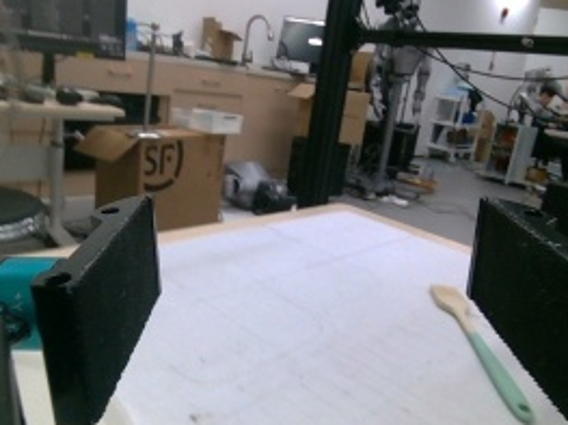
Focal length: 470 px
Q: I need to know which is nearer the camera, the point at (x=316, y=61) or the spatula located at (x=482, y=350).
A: The spatula located at (x=482, y=350) is closer.
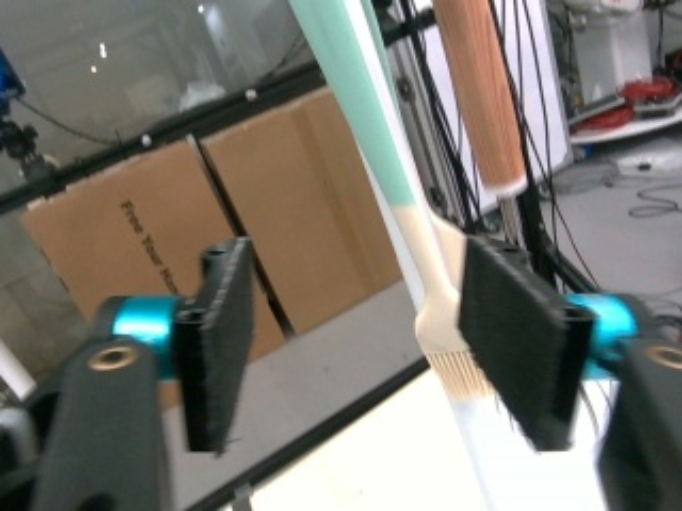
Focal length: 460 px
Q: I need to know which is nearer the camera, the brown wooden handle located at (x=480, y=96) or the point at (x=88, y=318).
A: The brown wooden handle located at (x=480, y=96) is closer.
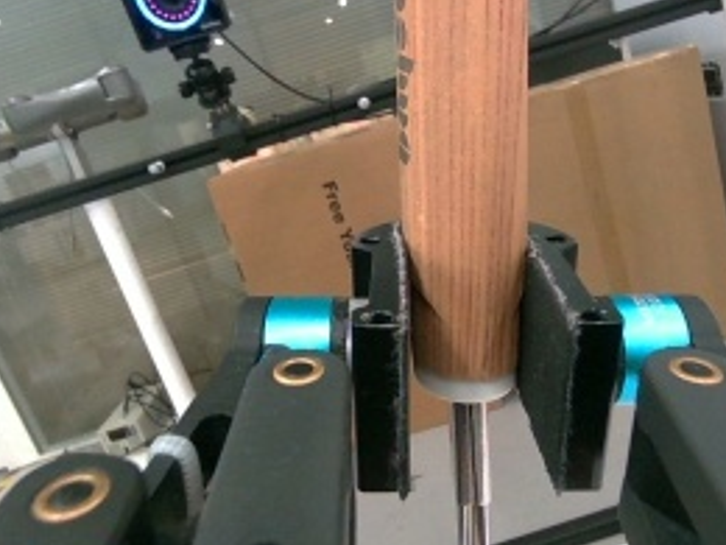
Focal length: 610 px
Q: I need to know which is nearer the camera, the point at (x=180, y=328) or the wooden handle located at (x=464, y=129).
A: The wooden handle located at (x=464, y=129) is closer.
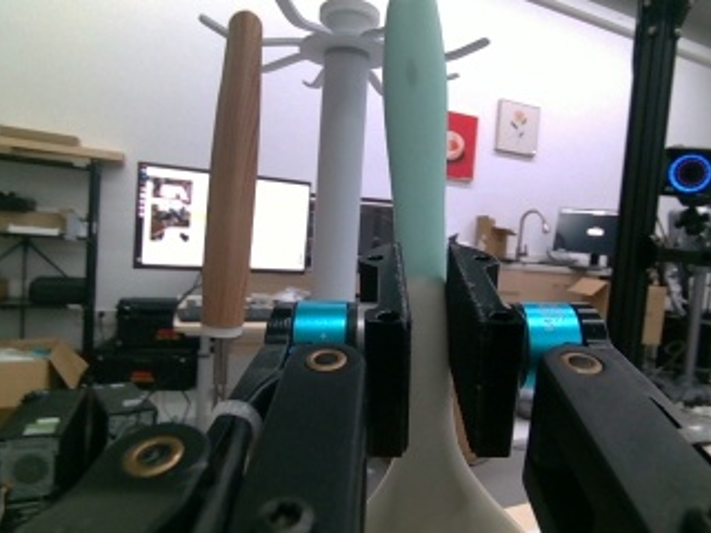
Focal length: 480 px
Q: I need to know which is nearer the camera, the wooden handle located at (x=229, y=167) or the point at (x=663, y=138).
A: The wooden handle located at (x=229, y=167) is closer.
